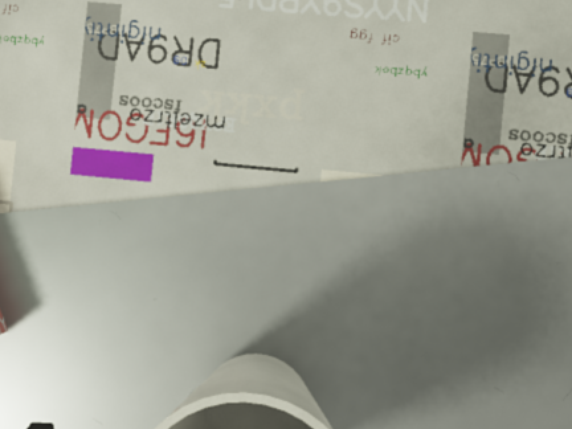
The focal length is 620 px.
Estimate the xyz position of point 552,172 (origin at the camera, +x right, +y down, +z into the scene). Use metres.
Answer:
(0.132, -0.021, 0.315)

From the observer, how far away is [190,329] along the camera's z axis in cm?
31.2

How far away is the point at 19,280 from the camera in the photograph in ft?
1.020

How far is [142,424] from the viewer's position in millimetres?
312

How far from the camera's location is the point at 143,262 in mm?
312

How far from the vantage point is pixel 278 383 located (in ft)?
0.769

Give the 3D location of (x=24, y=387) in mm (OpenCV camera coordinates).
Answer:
(-135, 89, 311)

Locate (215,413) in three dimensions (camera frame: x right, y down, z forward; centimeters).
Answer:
(-3.6, 10.0, 30.8)

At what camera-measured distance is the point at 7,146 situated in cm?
31.3

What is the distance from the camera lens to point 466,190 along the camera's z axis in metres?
0.314

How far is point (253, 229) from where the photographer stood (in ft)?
1.026

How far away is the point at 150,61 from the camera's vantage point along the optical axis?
1.030 feet
